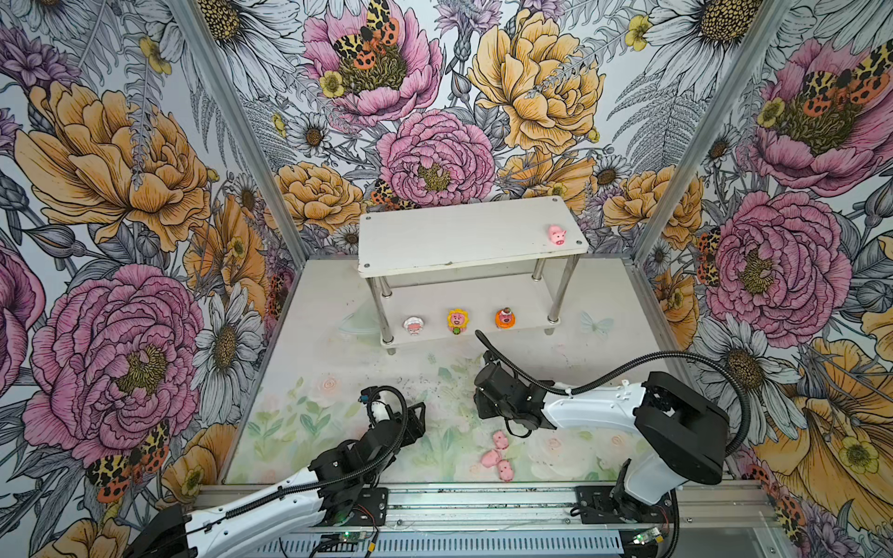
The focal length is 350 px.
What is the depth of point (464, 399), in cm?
90.7
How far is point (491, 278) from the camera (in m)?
1.107
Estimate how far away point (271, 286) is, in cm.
107.0
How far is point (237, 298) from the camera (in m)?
0.903
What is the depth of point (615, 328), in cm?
105.7
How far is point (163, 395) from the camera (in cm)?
67.3
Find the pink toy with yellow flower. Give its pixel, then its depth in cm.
(457, 319), 93.1 cm
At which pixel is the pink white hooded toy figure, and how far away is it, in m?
(413, 324), 0.909 m
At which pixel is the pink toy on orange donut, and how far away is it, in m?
(505, 319), 0.935 m
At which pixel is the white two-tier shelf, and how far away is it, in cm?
(504, 268), 121.1 cm
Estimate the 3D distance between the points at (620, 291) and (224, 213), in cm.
114.9
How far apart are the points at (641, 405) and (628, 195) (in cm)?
81.2
